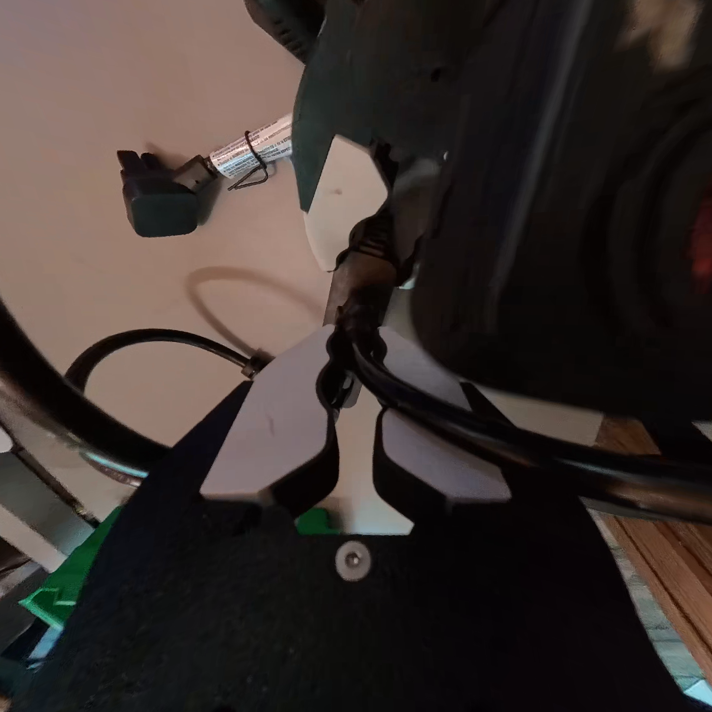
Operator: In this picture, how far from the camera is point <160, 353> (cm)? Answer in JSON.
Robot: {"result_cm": 25.1}
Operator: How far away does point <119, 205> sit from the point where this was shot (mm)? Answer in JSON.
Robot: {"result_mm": 191}
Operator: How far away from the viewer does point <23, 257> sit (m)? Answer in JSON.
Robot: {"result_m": 0.213}
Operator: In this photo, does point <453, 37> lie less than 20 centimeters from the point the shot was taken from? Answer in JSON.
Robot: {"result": true}
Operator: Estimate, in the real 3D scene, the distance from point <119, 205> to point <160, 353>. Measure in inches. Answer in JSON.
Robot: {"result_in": 4.4}
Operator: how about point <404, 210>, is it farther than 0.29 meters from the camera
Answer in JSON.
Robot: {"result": false}
